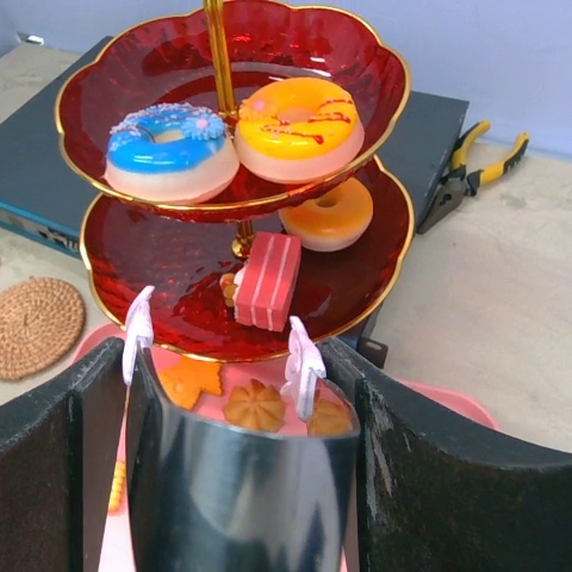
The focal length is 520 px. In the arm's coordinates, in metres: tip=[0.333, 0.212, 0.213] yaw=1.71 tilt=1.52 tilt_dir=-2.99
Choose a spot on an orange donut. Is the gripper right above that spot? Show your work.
Orange donut: at (328, 221)
Going straight down, the gripper lands at: (274, 518)
Offset right in the image ≈ 0.050 m
Offset up in the image ≈ 0.173 m
Image right, in the arm's axes = (cos(yaw), sin(yaw)) = (cos(1.71), sin(1.71)) = (-0.139, 0.990)
Image up, in the arm's axes = (-sin(yaw), cos(yaw)) = (-0.990, -0.139)
Move = offset right * image right + offset up * image up = 0.050 * (-0.139, 0.990) + 0.173 * (-0.990, -0.139) = (-0.178, 0.025) m
Goal = tip + move = (0.333, 0.212) + (-0.178, 0.025) = (0.155, 0.237) m
Length of the move = sqrt((-0.178)^2 + 0.025^2) = 0.180 m
Lined up (within 0.02 m)? 0.180 >= 0.02, so no
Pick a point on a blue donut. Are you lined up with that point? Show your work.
Blue donut: at (138, 155)
Going straight down, the gripper lands at: (274, 518)
Offset right in the image ≈ -0.048 m
Offset up in the image ≈ 0.128 m
Image right, in the arm's axes = (cos(yaw), sin(yaw)) = (cos(1.71), sin(1.71)) = (-0.139, 0.990)
Image up, in the arm's axes = (-sin(yaw), cos(yaw)) = (-0.990, -0.139)
Move = offset right * image right + offset up * image up = -0.048 * (-0.139, 0.990) + 0.128 * (-0.990, -0.139) = (-0.120, -0.065) m
Goal = tip + move = (0.333, 0.212) + (-0.120, -0.065) = (0.213, 0.147) m
Length of the move = sqrt((-0.120)^2 + (-0.065)^2) = 0.136 m
Lined up (within 0.02 m)? 0.136 >= 0.02, so no
